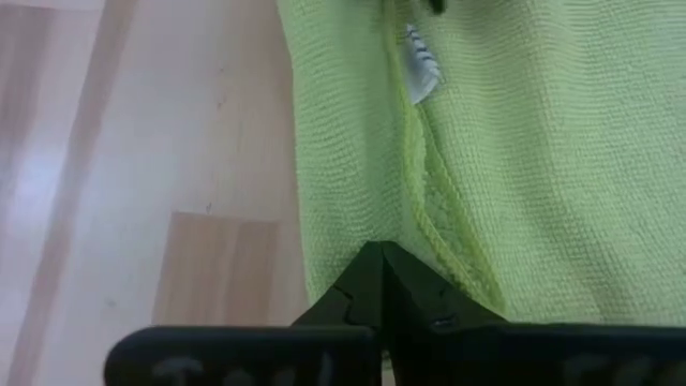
If we only count the gripper's forward direction, how far is the white label at column 419, row 64 from the fingertips?
Answer:
Approximately 2.5 cm.
Teleop check: in the wrist view, should I jog up or down to line up with the white label at column 419, row 64, and how far?
Answer:
5.6 cm up.
Is the folded hem at column 434, row 241 higher or lower than the gripper's aim point in the wrist camera, and by what distance?
Answer:
0.7 cm up.
Give me the side offset to the white label at column 419, row 64, measured from the fingertips.
Answer:
1.4 cm right.
Does the folded hem at column 434, row 241 lie on the left-hand or right-hand side of the gripper?
Answer:
Right.
